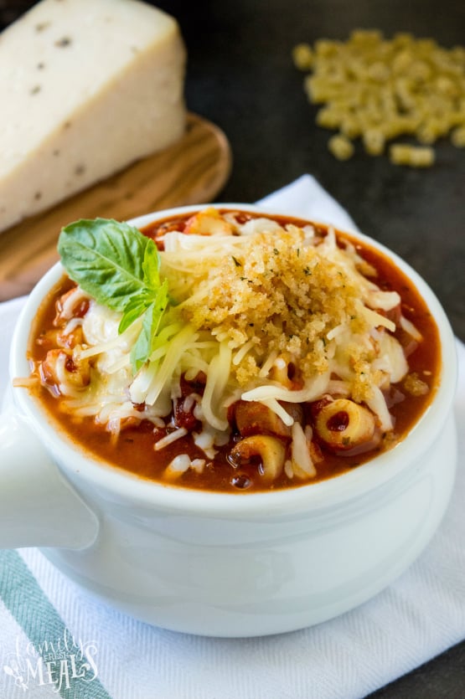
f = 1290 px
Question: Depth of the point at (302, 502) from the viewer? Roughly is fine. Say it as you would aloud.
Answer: Thirty-one centimetres

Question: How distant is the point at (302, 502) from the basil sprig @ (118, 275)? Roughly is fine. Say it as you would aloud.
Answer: Eight centimetres

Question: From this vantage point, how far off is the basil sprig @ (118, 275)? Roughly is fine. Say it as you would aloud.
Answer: Thirty-four centimetres

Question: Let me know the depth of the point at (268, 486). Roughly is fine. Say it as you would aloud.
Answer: Thirty-one centimetres

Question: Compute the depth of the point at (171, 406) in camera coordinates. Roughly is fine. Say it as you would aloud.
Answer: Thirty-three centimetres

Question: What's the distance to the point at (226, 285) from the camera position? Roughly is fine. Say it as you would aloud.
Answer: Thirty-three centimetres

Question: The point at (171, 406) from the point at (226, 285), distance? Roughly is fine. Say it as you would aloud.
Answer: Three centimetres

